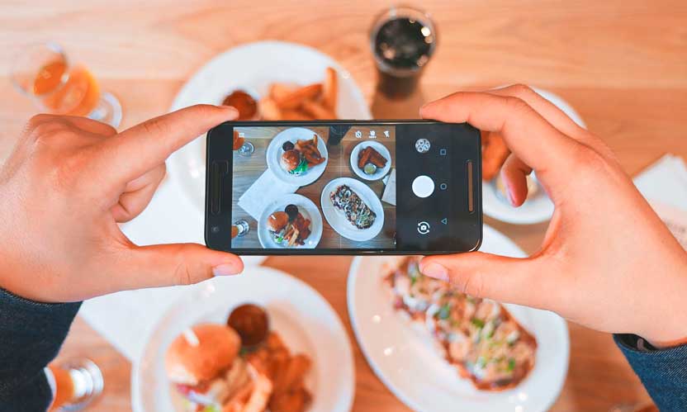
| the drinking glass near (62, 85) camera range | 84 cm |
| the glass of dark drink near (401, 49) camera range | 84 cm |
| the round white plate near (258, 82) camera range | 87 cm |
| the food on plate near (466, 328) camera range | 85 cm |
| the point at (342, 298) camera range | 84 cm |
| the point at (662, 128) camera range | 87 cm |
